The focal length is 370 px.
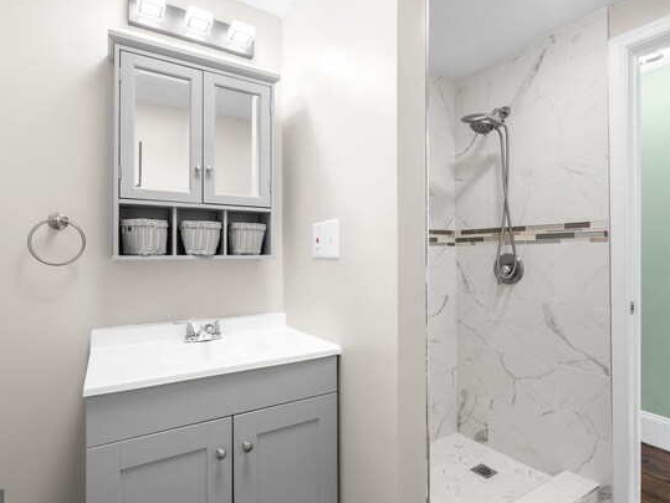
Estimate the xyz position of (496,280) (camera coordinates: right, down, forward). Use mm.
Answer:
(912, 167, 2152)

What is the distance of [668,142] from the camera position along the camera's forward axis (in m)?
2.35

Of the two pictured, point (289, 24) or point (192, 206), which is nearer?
point (192, 206)

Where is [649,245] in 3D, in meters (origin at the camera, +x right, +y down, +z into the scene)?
(1.93, -0.03, 2.39)

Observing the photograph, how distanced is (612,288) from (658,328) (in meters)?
1.01

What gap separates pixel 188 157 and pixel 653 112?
2.80 meters

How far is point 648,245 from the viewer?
239cm

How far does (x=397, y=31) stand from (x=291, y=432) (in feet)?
4.26

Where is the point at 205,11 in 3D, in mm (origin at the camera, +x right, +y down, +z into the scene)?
(-529, -974, 1481)

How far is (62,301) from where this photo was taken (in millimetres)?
1278

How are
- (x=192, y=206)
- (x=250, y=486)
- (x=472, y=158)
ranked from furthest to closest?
(x=472, y=158)
(x=192, y=206)
(x=250, y=486)

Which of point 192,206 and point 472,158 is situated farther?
point 472,158

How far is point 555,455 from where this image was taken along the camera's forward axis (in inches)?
74.7

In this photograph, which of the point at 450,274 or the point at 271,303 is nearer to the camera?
the point at 271,303

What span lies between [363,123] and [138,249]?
910 millimetres

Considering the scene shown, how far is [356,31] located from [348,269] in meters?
0.81

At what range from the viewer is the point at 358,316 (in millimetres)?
1255

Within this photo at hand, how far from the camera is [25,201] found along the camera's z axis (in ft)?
4.01

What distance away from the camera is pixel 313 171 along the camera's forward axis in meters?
1.51

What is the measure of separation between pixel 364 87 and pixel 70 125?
1.07 metres

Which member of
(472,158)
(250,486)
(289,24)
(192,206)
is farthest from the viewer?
(472,158)

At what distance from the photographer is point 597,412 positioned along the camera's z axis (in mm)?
1748

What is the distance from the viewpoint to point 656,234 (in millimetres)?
2366
